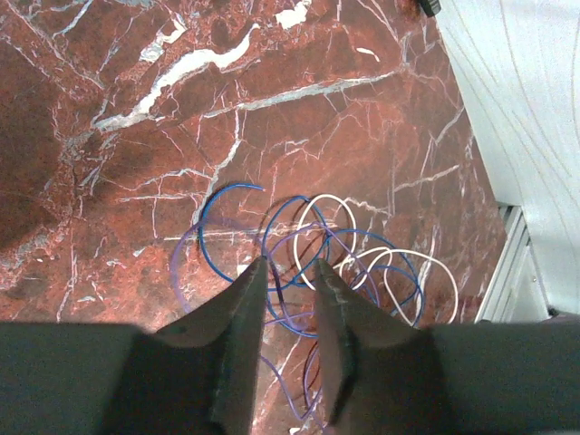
Prompt: Give me the direct distance from the spot at (x=279, y=111) to the spot at (x=38, y=96). Report lengths in cm.
Response: 13.8 cm

Prompt: Say how much deeper the spot at (x=279, y=111) sits than the spot at (x=380, y=331). Report lengths in cm.
Response: 17.1 cm

Prompt: is the spot at (x=500, y=24) behind the spot at (x=227, y=355) depth-wise
Response: yes

Prompt: I want the one farther from the camera, the spot at (x=113, y=115) or the spot at (x=266, y=372).
Response: the spot at (x=266, y=372)

Prompt: The spot at (x=38, y=96) — depth (cm)?
Response: 15.6 cm

